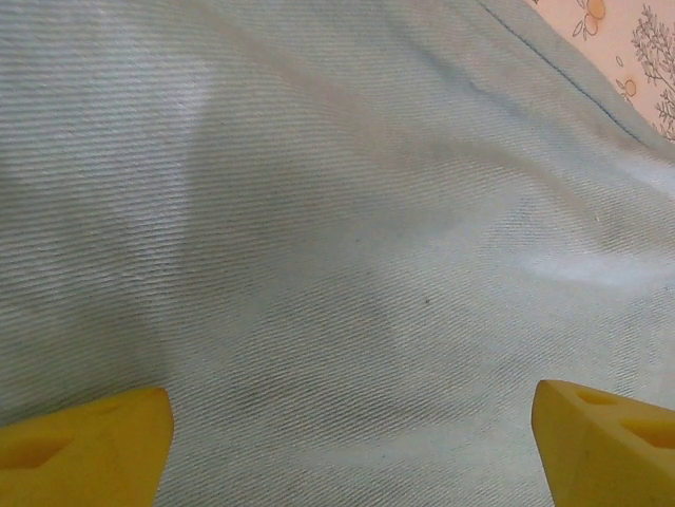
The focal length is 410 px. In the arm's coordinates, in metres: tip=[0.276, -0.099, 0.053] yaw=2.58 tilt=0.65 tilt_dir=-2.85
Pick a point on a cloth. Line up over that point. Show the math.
Cloth: pixel (345, 221)
Where the gripper would land: (294, 368)
Error right in the picture ≈ 0.018 m
Error up in the picture ≈ 0.046 m
Picture right, in the arm's axes = (cos(yaw), sin(yaw)) = (cos(2.58), sin(2.58)) = (-0.846, 0.533)
Picture up, in the arm's axes = (-sin(yaw), cos(yaw)) = (-0.533, -0.846)
Move = error right · picture right + error up · picture up = 0.018 · (-0.846, 0.533) + 0.046 · (-0.533, -0.846) = (-0.040, -0.029) m
New position = tip + move = (0.276, -0.099) + (-0.040, -0.029) = (0.236, -0.128) m
Distance to move = √((-0.040)² + (-0.029)²) = 0.049 m
Lined up to begin with (within 0.02 m)? 0.049 ≥ 0.02, so no
